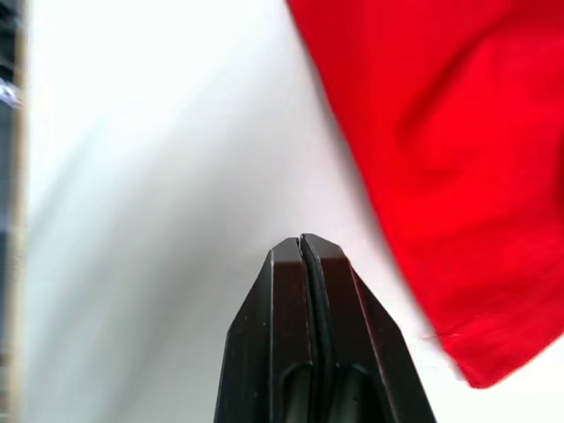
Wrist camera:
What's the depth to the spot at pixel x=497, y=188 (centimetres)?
11.3 cm
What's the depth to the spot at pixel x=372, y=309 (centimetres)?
6.5 cm
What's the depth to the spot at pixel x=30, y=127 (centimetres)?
13.0 cm
